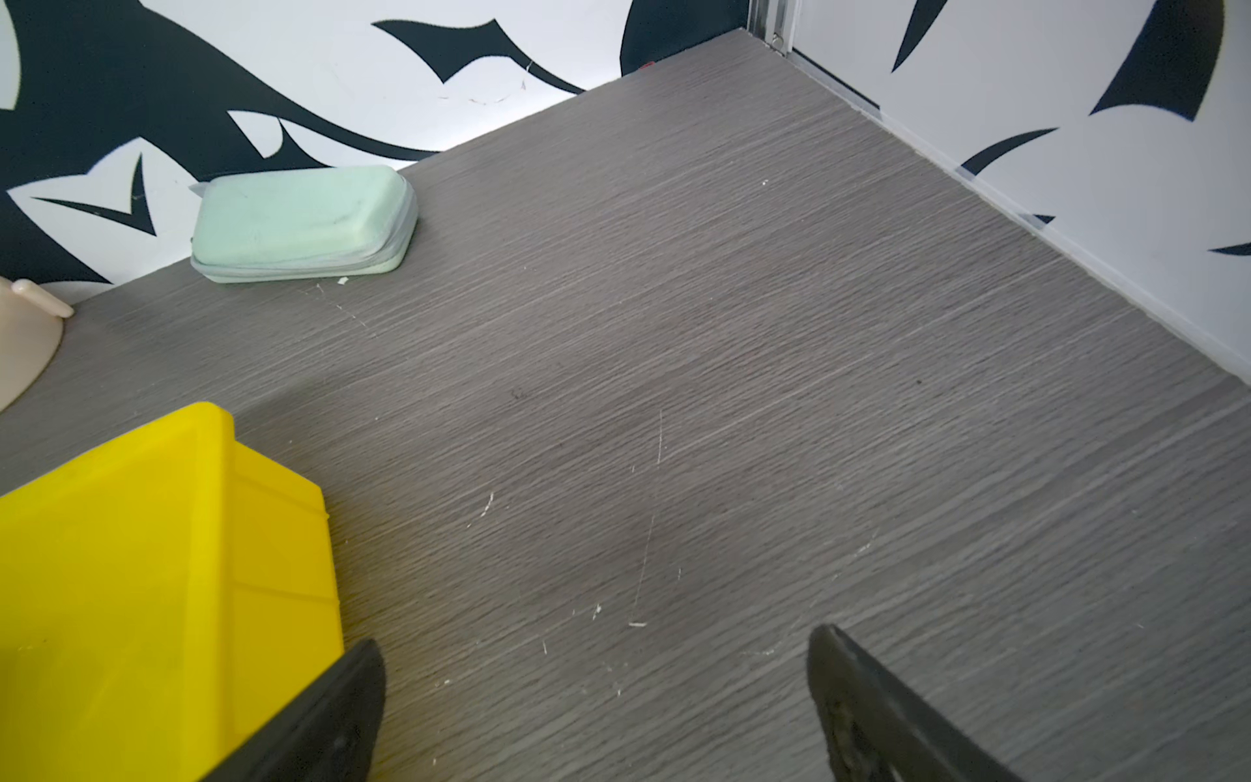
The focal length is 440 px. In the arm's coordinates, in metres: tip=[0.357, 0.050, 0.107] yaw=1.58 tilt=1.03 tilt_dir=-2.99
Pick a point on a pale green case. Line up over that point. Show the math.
Pale green case: at (303, 223)
Going straight down, the gripper lands at: (651, 657)
Gap right in the picture: about -0.210 m
Gap up in the picture: about 0.235 m
Picture right, in the arm's axes = (cos(yaw), sin(yaw)) = (cos(1.58), sin(1.58)) = (-0.009, 1.000)
Picture up, in the arm's axes = (-sin(yaw), cos(yaw)) = (-1.000, -0.009)
Move = gap right * picture right + gap up * picture up = -0.210 * (-0.009, 1.000) + 0.235 * (-1.000, -0.009) = (-0.233, -0.212) m
Target = tip + move = (0.357, 0.050) + (-0.233, -0.212) = (0.124, -0.162) m
Length of the move = sqrt((-0.233)^2 + (-0.212)^2) = 0.315 m
Lined up before the move (within 0.02 m)? 0.315 >= 0.02, so no
